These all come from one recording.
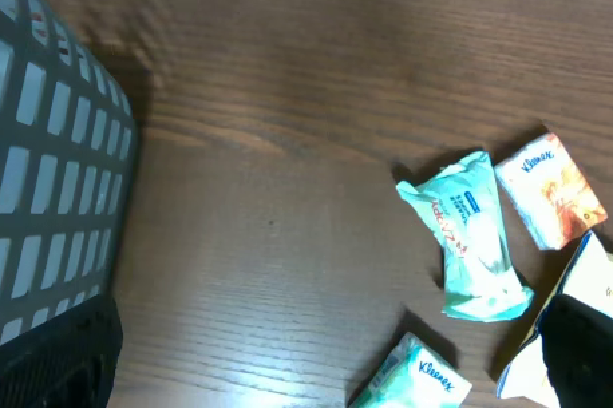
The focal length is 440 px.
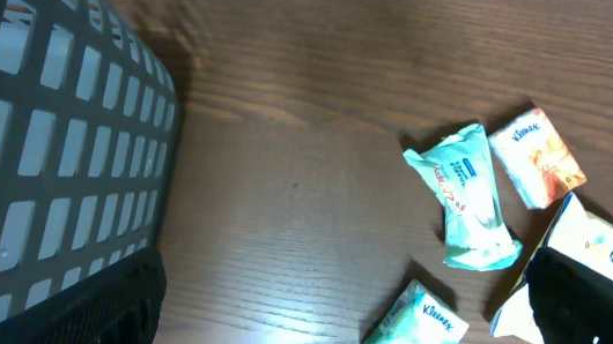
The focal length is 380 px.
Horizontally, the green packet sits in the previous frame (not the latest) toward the right.
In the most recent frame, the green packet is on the right.
